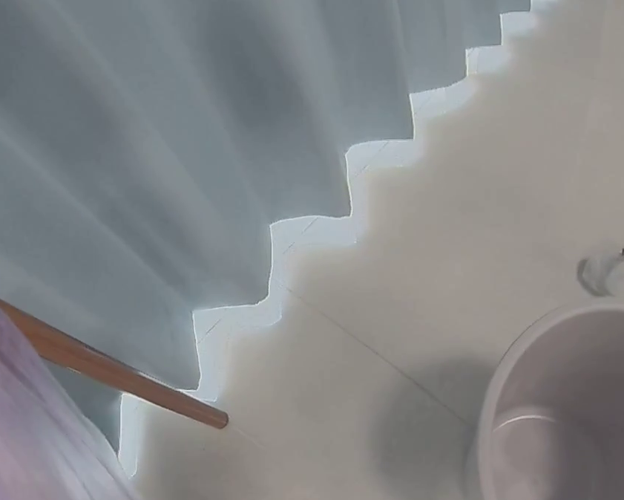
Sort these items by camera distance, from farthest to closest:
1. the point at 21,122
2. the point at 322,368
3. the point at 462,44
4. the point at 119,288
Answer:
the point at 462,44 → the point at 322,368 → the point at 119,288 → the point at 21,122

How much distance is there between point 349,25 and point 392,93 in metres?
0.139

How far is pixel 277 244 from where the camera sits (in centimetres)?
70.2

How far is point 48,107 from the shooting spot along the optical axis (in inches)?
11.53

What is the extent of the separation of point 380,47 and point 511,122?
32.2 centimetres

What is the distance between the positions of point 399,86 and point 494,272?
0.330 meters

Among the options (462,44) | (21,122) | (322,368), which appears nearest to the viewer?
(21,122)

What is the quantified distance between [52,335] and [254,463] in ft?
1.187

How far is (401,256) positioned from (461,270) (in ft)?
0.314

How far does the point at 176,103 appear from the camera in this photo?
0.396 metres

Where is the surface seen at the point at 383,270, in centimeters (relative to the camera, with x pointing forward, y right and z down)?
(63.4, 11.4, 3.1)

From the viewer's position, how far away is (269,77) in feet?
1.531

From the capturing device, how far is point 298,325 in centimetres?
60.9

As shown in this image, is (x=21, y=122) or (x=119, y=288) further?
(x=119, y=288)

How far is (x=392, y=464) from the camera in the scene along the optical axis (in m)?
0.460

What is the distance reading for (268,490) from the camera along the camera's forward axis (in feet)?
1.518

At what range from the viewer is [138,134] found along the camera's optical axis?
33.5 cm

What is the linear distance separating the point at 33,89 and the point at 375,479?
577 mm

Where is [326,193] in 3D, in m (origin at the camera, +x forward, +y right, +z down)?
(0.626, 0.025, -0.088)

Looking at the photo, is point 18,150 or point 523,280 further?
point 523,280

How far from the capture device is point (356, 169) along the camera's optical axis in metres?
0.773

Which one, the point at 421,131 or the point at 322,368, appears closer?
the point at 322,368

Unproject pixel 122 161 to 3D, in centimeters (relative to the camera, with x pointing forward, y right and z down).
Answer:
(35.4, -18.2, -9.5)
